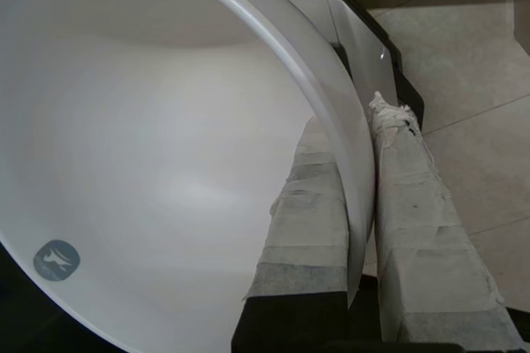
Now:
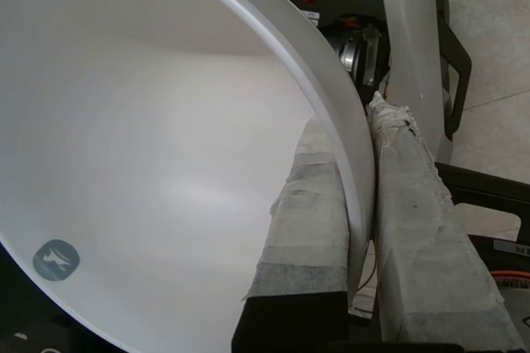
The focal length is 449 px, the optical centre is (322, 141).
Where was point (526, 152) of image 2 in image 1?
[476, 168]
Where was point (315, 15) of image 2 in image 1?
hidden
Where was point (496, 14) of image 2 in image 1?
[440, 55]
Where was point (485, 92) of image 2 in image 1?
[437, 120]
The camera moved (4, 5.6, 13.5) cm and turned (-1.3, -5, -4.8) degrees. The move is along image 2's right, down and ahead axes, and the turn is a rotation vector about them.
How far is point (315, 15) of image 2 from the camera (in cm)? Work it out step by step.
Match in image 1: hidden, so can't triangulate
Depth by eye ≈ 80.5 cm
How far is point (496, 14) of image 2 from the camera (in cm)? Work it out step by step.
Match in image 1: (440, 55)
Lens distortion: small
Without the rotation = (440, 55) rotated by (1.3, 5, 4.8) degrees = (491, 54)
Shift in y = 54 - 14 = 40 px
Pixels from centre = 54 - 141 = -87 px
Depth = (focal length × move down - pixels from centre × move ahead) / shift = (449 × 5.6 - (-87) × 13.5) / 40 = (2514.4 - (-1174.5)) / 40 = 3688.9 / 40 = 92.2 cm
